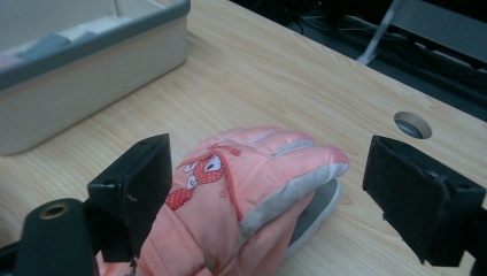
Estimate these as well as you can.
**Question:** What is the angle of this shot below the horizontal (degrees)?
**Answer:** 51

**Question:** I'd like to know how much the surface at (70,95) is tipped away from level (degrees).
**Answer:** 85

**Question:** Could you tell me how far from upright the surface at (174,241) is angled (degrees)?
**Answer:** 83

